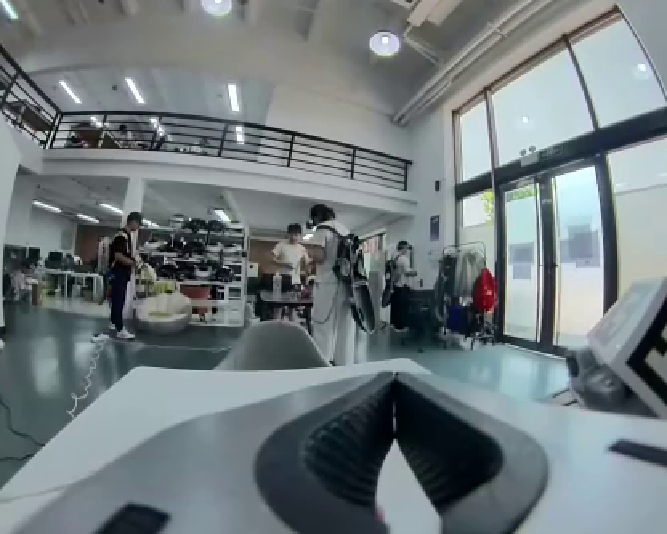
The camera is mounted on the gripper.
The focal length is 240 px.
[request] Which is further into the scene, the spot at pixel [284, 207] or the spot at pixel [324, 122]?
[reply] The farther one is the spot at pixel [284, 207].
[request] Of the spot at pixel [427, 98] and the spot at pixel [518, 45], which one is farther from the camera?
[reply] The spot at pixel [427, 98] sits farther back.
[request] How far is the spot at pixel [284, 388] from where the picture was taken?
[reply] 1.6 feet.
